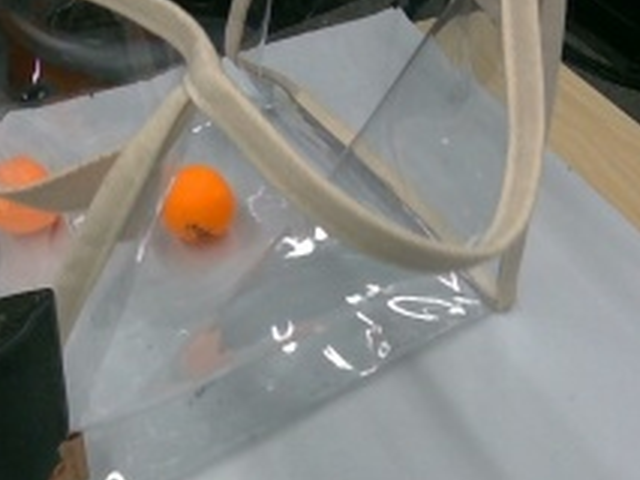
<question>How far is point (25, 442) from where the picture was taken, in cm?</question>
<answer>Maybe 7.4 cm.</answer>
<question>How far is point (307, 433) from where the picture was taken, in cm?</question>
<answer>Maybe 29.4 cm.</answer>
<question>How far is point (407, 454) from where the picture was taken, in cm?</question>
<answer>Maybe 28.9 cm.</answer>
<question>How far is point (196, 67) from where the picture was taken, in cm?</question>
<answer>Maybe 15.8 cm.</answer>
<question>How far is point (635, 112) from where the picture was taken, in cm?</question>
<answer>Maybe 146.7 cm.</answer>
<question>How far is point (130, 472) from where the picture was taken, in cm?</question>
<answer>Maybe 27.9 cm.</answer>
